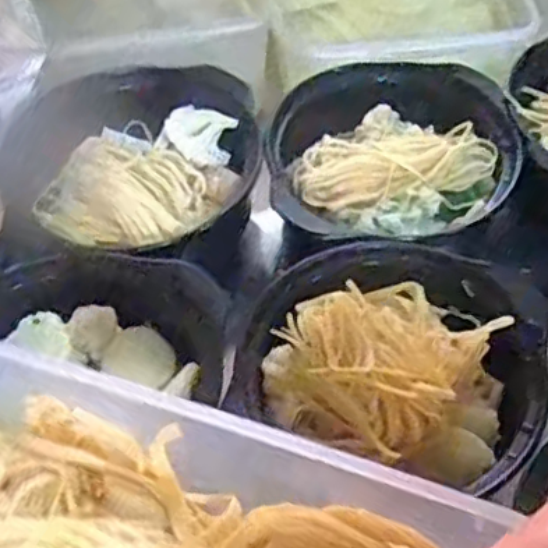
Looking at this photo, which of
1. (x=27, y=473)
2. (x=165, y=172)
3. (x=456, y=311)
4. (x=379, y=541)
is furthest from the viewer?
(x=165, y=172)

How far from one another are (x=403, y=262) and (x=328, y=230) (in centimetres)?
5.5

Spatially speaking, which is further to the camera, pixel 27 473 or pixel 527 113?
pixel 527 113

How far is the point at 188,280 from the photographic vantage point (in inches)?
20.20

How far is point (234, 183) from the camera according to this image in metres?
0.593

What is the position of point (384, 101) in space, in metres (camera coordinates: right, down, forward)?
(0.087, -0.136, 0.630)

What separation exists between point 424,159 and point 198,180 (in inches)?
6.51

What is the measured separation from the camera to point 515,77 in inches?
24.67

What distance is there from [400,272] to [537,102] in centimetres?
19.8

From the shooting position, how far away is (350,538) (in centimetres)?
29.6

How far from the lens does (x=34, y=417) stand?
0.349 metres

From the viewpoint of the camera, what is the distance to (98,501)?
0.336m

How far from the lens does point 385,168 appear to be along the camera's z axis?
0.549m

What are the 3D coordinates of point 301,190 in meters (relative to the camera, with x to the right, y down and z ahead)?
(0.020, -0.059, 0.567)

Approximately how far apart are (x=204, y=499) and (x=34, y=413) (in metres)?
0.084

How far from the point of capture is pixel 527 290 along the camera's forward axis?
0.519m

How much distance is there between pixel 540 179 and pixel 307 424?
24.5 cm

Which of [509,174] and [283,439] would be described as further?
[509,174]

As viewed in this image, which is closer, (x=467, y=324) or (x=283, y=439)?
(x=283, y=439)

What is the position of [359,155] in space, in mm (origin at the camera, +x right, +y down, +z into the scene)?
(60, -83, 558)

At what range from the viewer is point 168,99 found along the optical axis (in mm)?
633

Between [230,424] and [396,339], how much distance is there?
0.588 feet

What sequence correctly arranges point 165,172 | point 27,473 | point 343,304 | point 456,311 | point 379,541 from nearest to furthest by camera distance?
point 379,541 → point 27,473 → point 343,304 → point 456,311 → point 165,172
